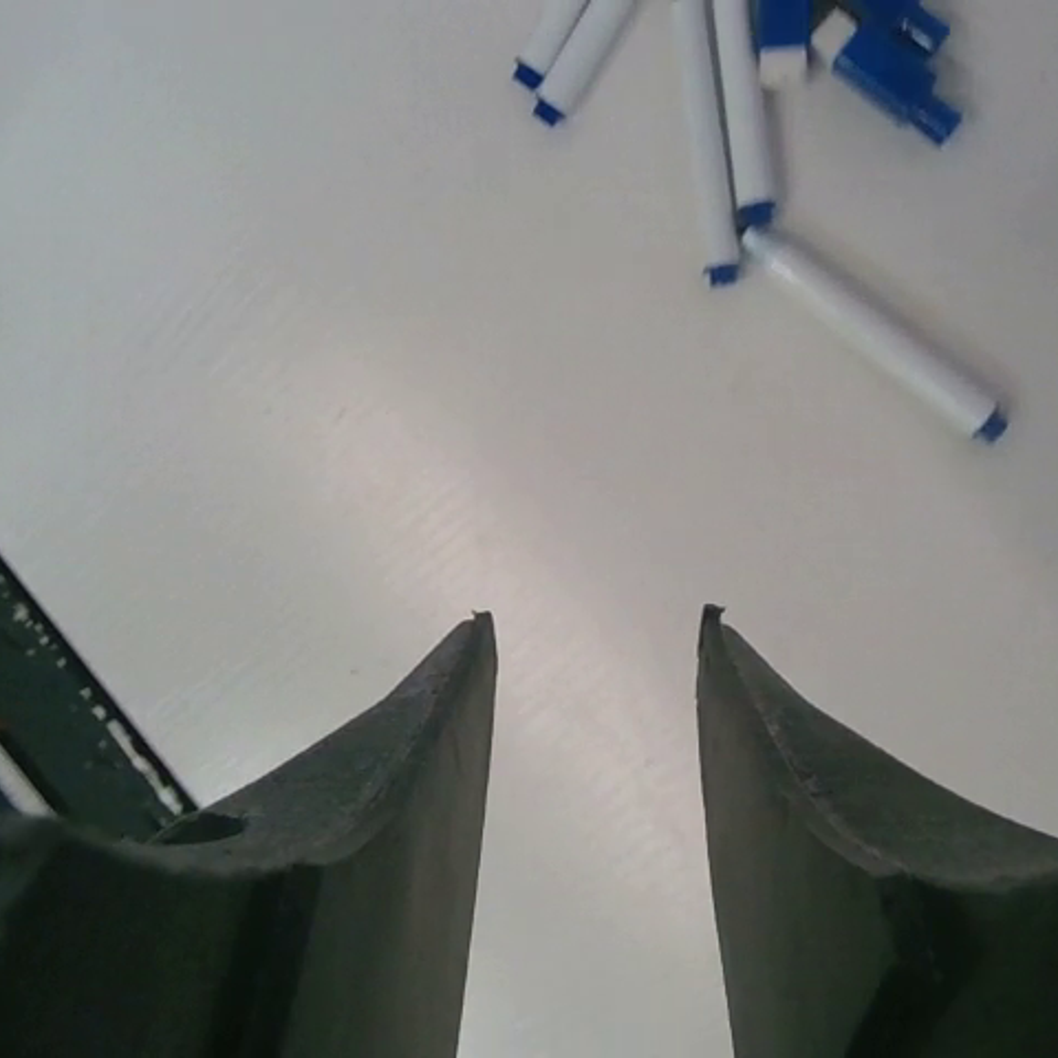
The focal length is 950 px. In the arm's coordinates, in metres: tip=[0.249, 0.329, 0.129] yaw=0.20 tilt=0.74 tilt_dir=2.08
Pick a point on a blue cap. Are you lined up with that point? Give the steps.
Blue cap: at (757, 214)
Going straight down, the gripper lands at: (713, 510)
Offset right in the picture ~ 0.010 m
Offset up in the picture ~ 0.079 m
Picture right, in the arm's axes = (cos(yaw), sin(yaw)) = (cos(0.20), sin(0.20)) = (0.980, 0.199)
Picture up, in the arm's axes = (-sin(yaw), cos(yaw)) = (-0.199, 0.980)
Move = offset right * picture right + offset up * picture up = 0.010 * (0.980, 0.199) + 0.079 * (-0.199, 0.980) = (-0.006, 0.079) m
Goal = tip + move = (0.249, 0.329) + (-0.006, 0.079) = (0.243, 0.408) m
Distance to move = sqrt((-0.006)**2 + 0.079**2) = 0.079 m
Lined up (within 0.02 m)? 0.079 >= 0.02, so no
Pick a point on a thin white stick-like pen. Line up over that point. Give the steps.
Thin white stick-like pen: at (743, 100)
Going straight down, the gripper lands at: (713, 510)
Offset right in the picture ~ 0.006 m
Offset up in the picture ~ 0.106 m
Picture right, in the arm's axes = (cos(yaw), sin(yaw)) = (cos(0.20), sin(0.20)) = (0.980, 0.199)
Picture up, in the arm's axes = (-sin(yaw), cos(yaw)) = (-0.199, 0.980)
Move = offset right * picture right + offset up * picture up = 0.006 * (0.980, 0.199) + 0.106 * (-0.199, 0.980) = (-0.015, 0.105) m
Goal = tip + move = (0.249, 0.329) + (-0.015, 0.105) = (0.234, 0.434) m
Distance to move = sqrt((-0.015)**2 + 0.105**2) = 0.106 m
Lined up before moving (within 0.02 m)? 0.106 >= 0.02, so no
